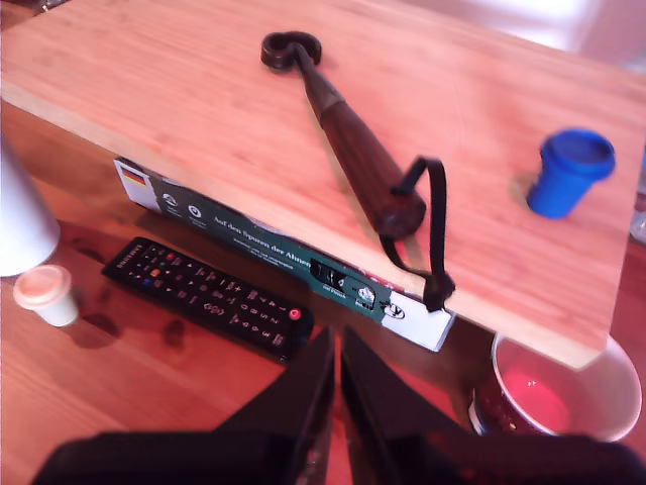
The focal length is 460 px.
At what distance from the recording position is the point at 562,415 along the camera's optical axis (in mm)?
318

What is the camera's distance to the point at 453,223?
0.865ft

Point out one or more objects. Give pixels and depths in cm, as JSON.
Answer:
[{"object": "light plank", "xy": [183, 112], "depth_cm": 31.5}]

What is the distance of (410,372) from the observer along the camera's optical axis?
0.35 metres

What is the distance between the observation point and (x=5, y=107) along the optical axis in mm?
527

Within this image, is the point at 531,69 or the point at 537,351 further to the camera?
the point at 531,69

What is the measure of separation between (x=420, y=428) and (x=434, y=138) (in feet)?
0.86

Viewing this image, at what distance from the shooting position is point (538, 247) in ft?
0.84

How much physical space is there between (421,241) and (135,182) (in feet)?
0.92

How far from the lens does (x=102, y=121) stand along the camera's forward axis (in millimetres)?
301

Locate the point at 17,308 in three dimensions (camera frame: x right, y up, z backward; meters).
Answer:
(-0.249, -0.053, -0.370)

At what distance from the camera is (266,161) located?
291 mm

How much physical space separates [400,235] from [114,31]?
0.938 ft

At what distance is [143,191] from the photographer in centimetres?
41.9

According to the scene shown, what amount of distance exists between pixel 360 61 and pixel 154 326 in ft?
0.87

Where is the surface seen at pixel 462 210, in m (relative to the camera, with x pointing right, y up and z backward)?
(0.079, 0.019, -0.271)

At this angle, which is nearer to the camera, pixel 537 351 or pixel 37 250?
pixel 537 351

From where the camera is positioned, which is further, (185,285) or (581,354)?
(185,285)
